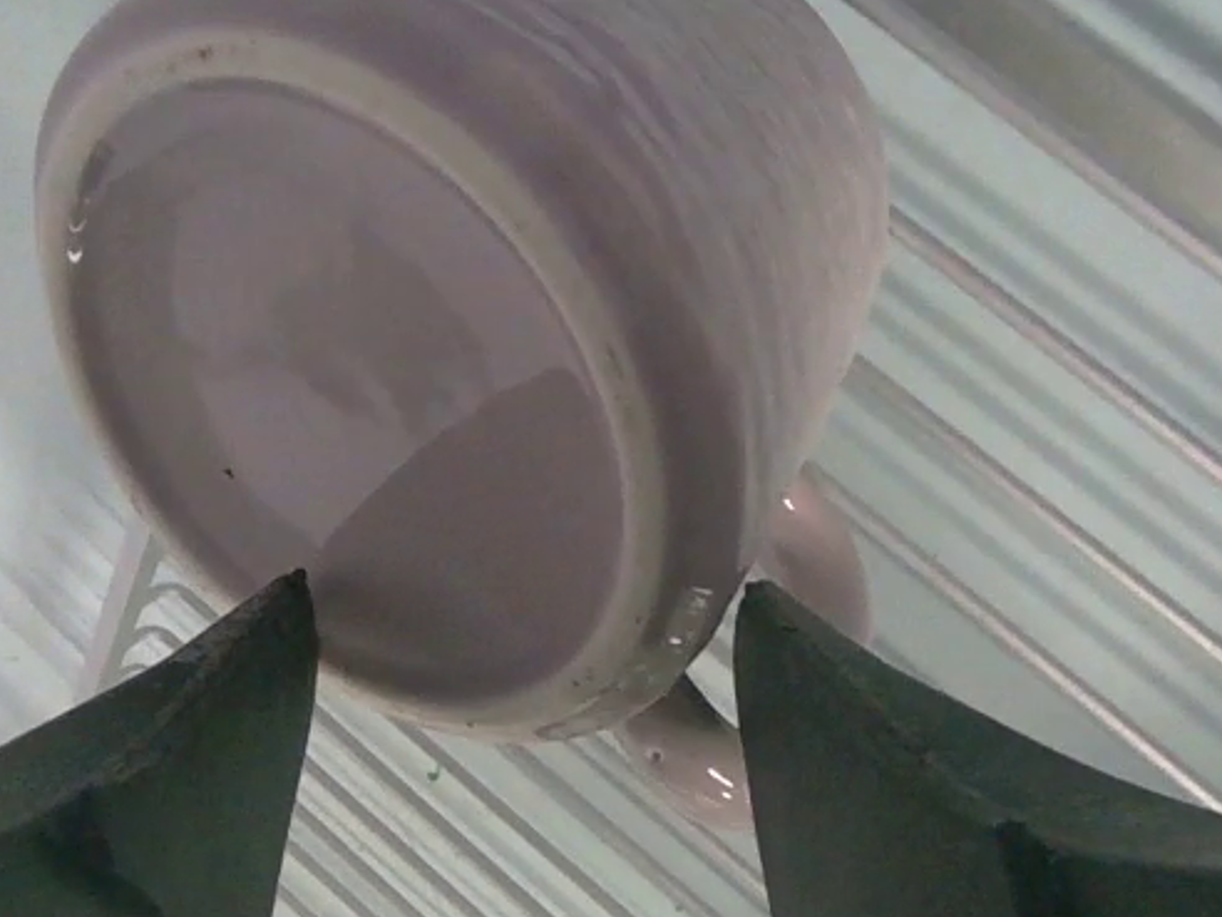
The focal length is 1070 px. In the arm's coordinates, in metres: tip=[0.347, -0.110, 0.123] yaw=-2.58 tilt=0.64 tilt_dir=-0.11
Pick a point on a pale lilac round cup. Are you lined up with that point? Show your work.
Pale lilac round cup: pixel (463, 170)
Where the gripper would land if it went straight down: (523, 596)
Gap right in the picture ≈ 0.008 m, ignoring height (the point only appears left of the landing spot because of the viewpoint)
Gap up in the picture ≈ 0.065 m
Picture right, in the arm's axes = (cos(yaw), sin(yaw)) = (cos(-2.58), sin(-2.58)) = (-0.846, -0.533)
Picture up, in the arm's axes = (-sin(yaw), cos(yaw)) = (0.533, -0.846)
Move = gap right × picture right + gap up × picture up = 0.008 × (-0.846, -0.533) + 0.065 × (0.533, -0.846) = (0.028, -0.059) m
New position = tip + move = (0.347, -0.110) + (0.028, -0.059) = (0.375, -0.169) m
Distance to move = √(0.028² + (-0.059)²) = 0.065 m
Lined up (within 0.02 m)? 0.065 ≥ 0.02, so no
